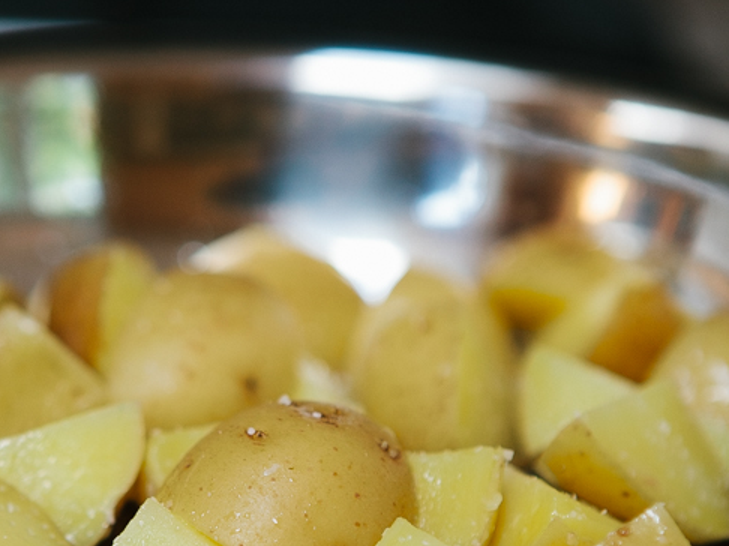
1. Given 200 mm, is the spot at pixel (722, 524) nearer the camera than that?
Nope
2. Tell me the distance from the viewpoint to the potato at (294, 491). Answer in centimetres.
31.5 cm
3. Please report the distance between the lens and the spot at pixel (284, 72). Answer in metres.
0.443 m
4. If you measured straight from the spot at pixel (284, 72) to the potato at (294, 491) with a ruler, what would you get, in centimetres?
16.5 cm
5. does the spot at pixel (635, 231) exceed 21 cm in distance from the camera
Yep
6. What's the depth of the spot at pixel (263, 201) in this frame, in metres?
0.447 m
